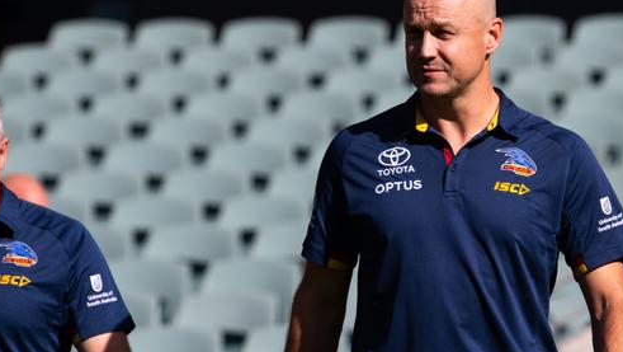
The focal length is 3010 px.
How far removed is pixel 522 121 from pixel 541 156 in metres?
0.18

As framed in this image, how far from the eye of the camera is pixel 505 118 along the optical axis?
6127 mm

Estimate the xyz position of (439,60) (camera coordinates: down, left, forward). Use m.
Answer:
(-0.23, -0.25, 5.88)

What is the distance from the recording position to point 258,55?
22.2 m

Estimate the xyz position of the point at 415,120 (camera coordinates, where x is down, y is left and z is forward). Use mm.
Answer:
(-114, -213, 6169)

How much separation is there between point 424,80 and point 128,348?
849 mm

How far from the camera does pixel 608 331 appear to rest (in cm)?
589

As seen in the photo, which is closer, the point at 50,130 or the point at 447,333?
the point at 447,333

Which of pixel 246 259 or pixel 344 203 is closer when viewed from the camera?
pixel 344 203

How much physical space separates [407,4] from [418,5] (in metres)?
0.06

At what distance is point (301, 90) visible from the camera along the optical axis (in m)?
20.1

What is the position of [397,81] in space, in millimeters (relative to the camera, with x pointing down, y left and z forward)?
(-614, -564, 19704)

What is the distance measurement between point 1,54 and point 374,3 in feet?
12.1

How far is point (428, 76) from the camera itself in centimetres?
591

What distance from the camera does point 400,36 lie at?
22516mm

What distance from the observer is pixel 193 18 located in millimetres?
25290

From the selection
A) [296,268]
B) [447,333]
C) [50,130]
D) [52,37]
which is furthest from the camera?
[52,37]

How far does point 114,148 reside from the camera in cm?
1839

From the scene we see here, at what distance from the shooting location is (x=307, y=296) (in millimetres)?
6274

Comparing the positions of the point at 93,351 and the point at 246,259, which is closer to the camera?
the point at 93,351

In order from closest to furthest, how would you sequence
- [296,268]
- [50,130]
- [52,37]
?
[296,268] < [50,130] < [52,37]

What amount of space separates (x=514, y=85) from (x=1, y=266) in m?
12.5

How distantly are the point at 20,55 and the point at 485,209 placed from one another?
55.0ft
